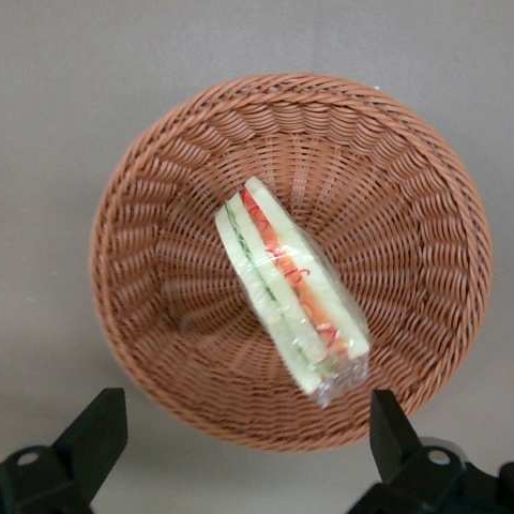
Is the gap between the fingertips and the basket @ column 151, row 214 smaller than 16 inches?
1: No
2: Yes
2

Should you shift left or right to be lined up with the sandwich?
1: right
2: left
1

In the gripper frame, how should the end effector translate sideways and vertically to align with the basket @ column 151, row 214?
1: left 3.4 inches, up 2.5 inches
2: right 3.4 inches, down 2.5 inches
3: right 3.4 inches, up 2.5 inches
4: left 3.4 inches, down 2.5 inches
1

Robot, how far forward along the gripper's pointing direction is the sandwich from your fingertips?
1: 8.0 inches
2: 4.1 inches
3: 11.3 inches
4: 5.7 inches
2

